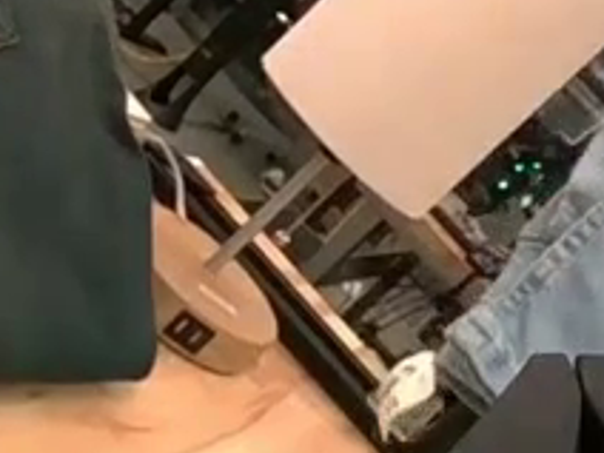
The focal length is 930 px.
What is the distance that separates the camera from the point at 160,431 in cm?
57.7

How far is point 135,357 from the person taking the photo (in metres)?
0.551

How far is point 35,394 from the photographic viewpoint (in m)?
0.513

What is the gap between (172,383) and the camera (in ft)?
2.102

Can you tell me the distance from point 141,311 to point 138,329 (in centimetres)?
1.0

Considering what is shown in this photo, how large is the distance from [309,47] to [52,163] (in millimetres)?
209

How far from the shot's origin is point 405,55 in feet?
2.037

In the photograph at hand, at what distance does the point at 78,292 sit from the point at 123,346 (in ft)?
0.161

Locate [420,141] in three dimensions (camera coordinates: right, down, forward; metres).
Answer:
(0.082, -0.058, 0.629)

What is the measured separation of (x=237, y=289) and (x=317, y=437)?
5.44 inches

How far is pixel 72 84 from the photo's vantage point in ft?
1.709

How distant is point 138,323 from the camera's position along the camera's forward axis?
55.4 cm

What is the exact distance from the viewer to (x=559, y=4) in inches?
23.39

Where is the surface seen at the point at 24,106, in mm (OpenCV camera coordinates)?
(-132, -58, 486)

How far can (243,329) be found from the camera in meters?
0.683

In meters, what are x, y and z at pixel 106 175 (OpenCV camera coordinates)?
(-0.104, -0.028, 0.537)
